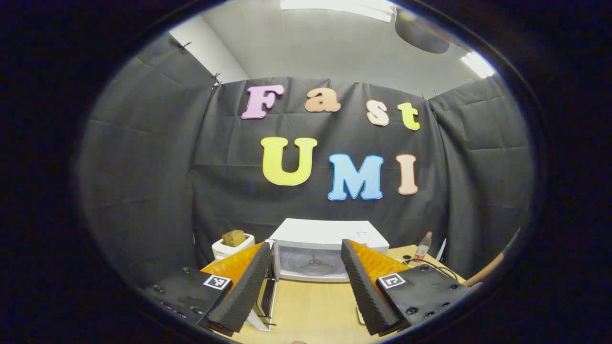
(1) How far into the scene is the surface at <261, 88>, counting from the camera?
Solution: 1.056 metres
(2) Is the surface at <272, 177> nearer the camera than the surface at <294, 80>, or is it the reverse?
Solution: the surface at <272, 177>
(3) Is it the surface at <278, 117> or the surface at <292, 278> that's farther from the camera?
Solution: the surface at <278, 117>
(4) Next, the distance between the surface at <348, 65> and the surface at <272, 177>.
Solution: 2.412 metres
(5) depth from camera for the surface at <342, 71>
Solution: 1.993 metres
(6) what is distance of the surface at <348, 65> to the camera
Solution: 1.810 metres
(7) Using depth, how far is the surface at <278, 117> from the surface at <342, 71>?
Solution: 1.985 metres
